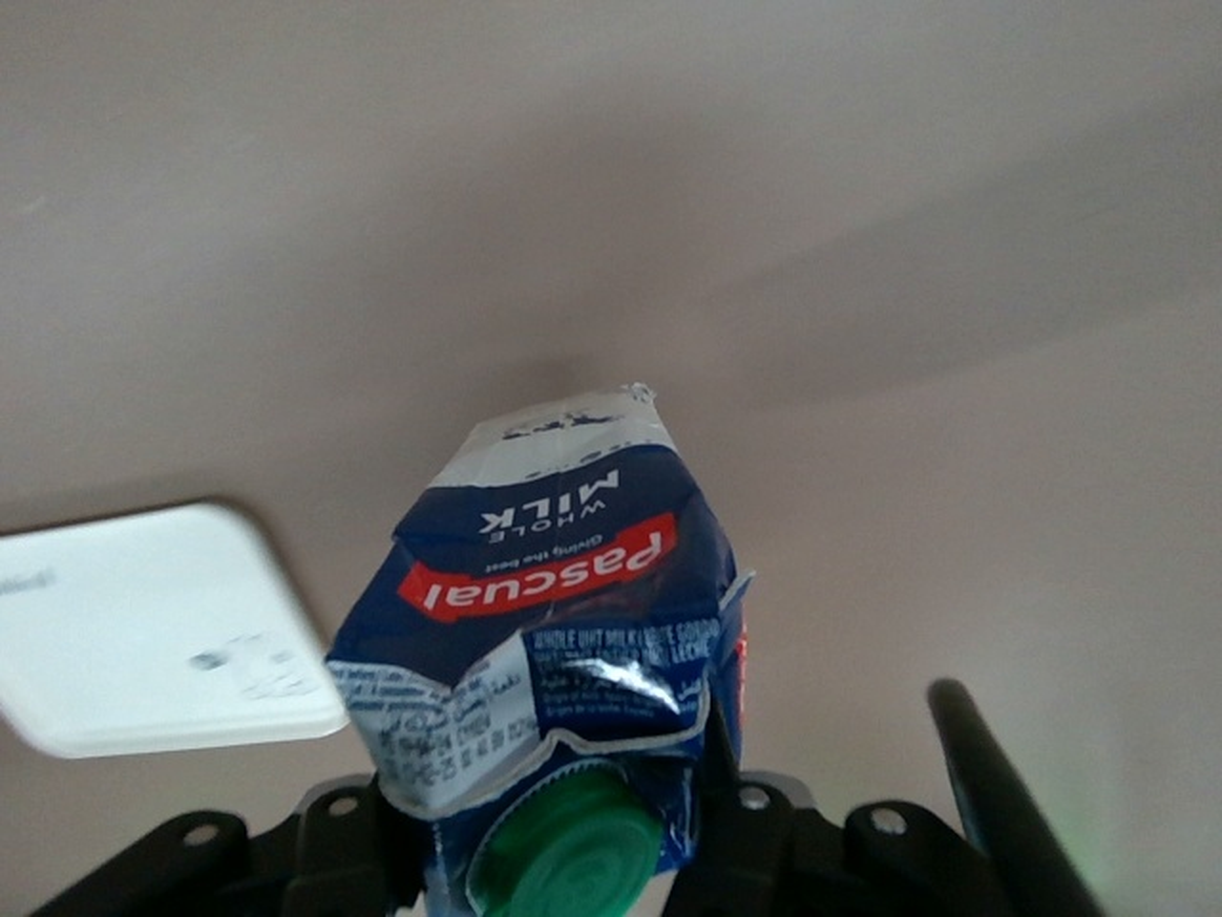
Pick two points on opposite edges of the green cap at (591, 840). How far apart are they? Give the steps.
Physical span ≈ 2.9 cm
Endpoints: (487, 840), (661, 840)
Apparent span = 661 - 487 = 174 px
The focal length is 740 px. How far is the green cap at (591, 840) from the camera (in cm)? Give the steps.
Depth = focal length * physical span / apparent span = 740 * 2.9 / 174 = 12.3 cm
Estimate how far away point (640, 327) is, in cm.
40.9
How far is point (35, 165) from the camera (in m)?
0.40
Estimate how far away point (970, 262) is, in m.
0.37
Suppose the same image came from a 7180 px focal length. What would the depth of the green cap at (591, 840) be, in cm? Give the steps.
Depth = focal length * physical span / apparent span = 7180 * 2.9 / 174 = 119.7 cm
